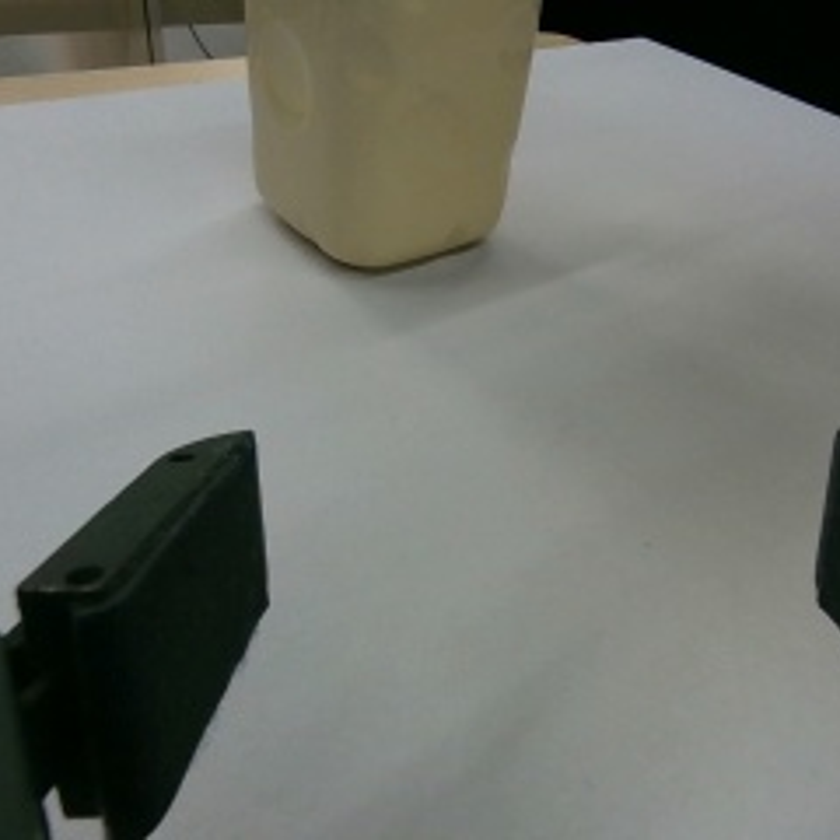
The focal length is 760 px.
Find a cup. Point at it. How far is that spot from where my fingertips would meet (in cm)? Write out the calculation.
Where the fingertips would meet: pixel (547, 470), depth ≈ 11.4 cm
Cup: pixel (383, 124), depth ≈ 24.4 cm
Ahead = object depth - fingertip depth = 24.4 - 11.4 = 13.0 cm
Right of the fingertips ≈ -4.2 cm
Down from the fingertips ≈ -10.3 cm
Straight-line distance = √(ahead² + right² + down²) = √(13.0² + (-4.2)² + (-10.3)²) = 17.1 cm
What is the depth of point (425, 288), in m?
0.290
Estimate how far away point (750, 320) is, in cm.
31.0
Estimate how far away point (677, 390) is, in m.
0.265
